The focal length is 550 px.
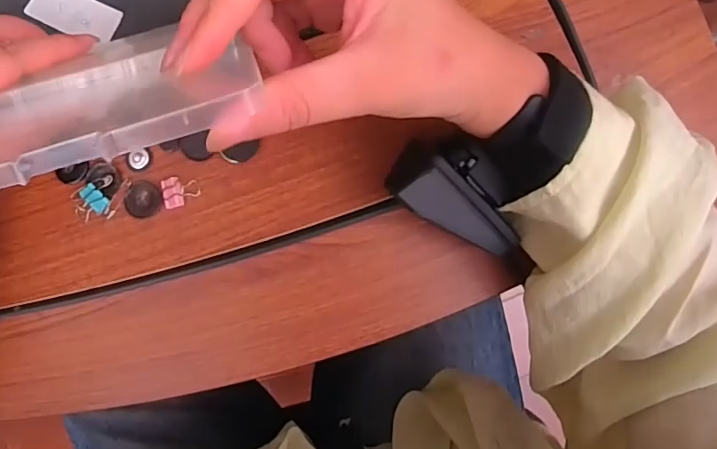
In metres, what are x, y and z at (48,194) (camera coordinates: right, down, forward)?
(-0.171, -0.013, 0.269)

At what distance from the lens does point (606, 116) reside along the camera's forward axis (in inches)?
8.39

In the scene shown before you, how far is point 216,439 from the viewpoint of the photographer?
1.471ft

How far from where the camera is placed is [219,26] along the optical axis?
0.164 meters

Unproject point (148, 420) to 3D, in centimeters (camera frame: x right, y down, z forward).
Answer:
(-16.9, 17.9, 43.6)

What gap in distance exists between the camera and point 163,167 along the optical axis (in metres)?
0.276

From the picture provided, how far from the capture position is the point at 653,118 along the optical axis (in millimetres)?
227

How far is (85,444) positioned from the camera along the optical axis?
1.425 feet

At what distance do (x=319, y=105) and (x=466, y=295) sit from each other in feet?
0.517

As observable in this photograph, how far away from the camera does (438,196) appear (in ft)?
0.803

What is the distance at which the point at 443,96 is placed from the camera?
0.195m

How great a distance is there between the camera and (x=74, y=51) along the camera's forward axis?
0.215m

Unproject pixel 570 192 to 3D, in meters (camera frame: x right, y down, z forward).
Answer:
(0.091, -0.009, 0.218)
